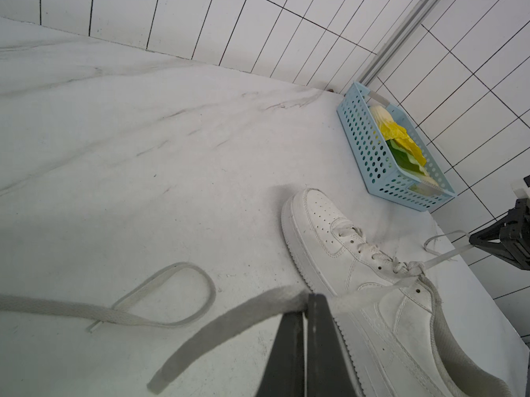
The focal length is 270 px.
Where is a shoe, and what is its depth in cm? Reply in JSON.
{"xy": [410, 360], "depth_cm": 20.8}
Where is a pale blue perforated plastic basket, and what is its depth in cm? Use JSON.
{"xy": [389, 182], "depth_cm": 49.9}
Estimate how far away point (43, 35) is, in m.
0.318
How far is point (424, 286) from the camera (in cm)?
24.5
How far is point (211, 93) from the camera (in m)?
0.435
